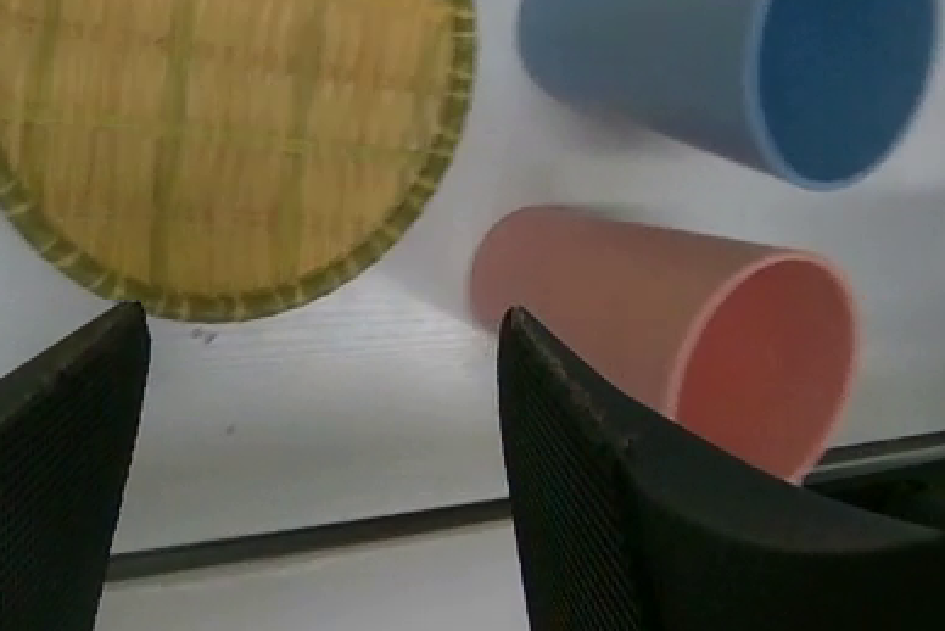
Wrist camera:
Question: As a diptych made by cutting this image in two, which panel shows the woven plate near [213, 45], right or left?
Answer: left

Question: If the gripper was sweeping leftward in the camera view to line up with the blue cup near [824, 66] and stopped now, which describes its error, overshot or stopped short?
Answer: overshot

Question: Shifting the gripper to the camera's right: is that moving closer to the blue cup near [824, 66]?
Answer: yes

